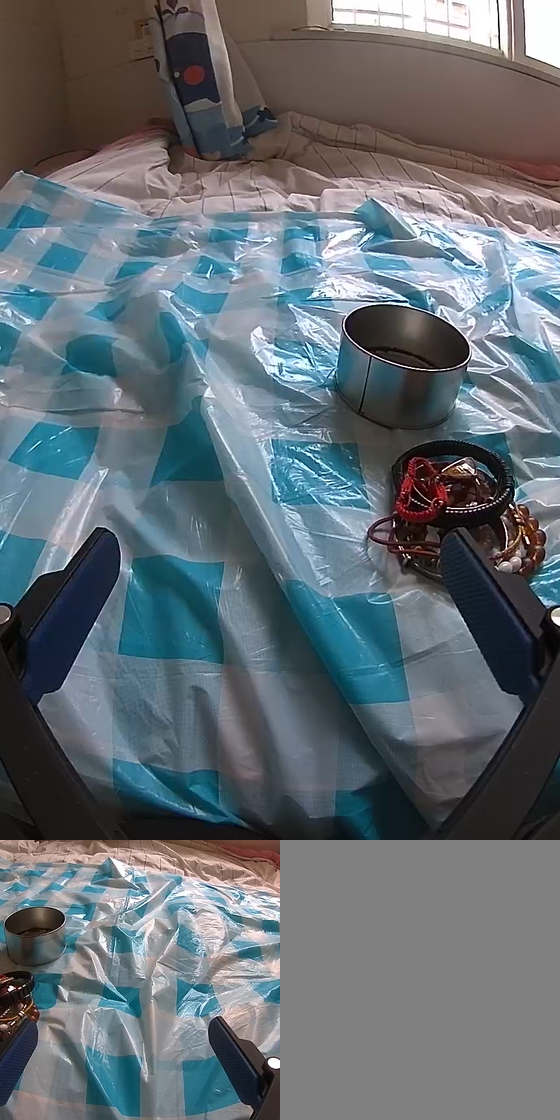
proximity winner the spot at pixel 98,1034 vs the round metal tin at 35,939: The spot at pixel 98,1034
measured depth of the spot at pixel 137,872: 0.579 meters
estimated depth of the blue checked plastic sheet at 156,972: 0.255 meters
